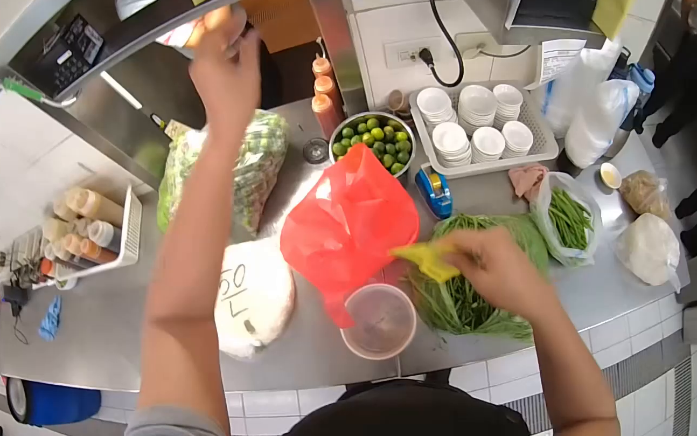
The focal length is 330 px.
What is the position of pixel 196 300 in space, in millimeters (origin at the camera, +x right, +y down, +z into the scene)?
(-163, 87, 322)

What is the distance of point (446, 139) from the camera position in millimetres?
692

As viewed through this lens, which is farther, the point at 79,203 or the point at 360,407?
the point at 79,203

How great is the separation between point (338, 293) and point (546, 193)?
0.457 m

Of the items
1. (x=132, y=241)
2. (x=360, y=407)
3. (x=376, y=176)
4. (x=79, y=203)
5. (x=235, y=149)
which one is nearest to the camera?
(x=360, y=407)

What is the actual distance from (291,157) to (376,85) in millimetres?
283

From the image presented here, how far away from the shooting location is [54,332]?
0.763 meters

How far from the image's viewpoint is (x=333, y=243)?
0.597m

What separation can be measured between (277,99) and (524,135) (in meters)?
1.223

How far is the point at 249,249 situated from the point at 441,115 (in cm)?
54.3

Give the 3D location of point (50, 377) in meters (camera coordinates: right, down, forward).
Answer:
(-1.090, 0.565, 0.739)

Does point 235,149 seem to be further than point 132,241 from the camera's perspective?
No

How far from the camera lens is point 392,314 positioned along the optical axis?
584 millimetres

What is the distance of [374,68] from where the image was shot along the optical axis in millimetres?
668

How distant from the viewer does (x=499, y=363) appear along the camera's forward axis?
1.334 m

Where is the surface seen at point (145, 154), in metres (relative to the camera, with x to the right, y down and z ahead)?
(-0.569, -0.198, 0.810)

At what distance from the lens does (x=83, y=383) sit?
2.516 feet

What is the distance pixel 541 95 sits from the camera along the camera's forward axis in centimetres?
69.0

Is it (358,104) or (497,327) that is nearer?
(497,327)

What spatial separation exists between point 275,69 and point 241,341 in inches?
48.76

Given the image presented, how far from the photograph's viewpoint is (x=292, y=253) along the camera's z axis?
1.840 feet

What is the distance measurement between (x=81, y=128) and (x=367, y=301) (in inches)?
29.48

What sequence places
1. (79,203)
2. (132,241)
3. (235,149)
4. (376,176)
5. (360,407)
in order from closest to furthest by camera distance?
1. (360,407)
2. (235,149)
3. (376,176)
4. (79,203)
5. (132,241)
